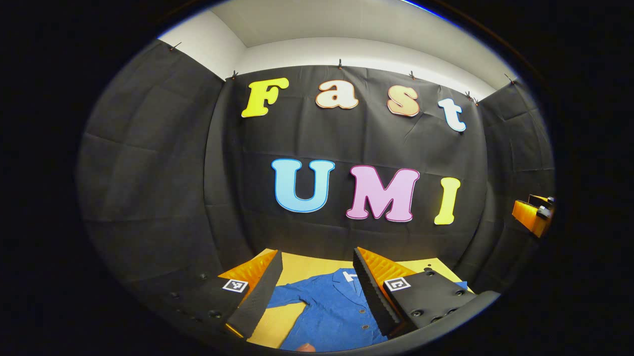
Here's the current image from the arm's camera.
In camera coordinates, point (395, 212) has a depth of 30 inches.
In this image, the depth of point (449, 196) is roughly 27 inches.
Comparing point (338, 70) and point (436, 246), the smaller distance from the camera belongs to point (436, 246).
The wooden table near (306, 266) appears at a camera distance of 29 inches.
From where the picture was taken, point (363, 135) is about 31 inches away.
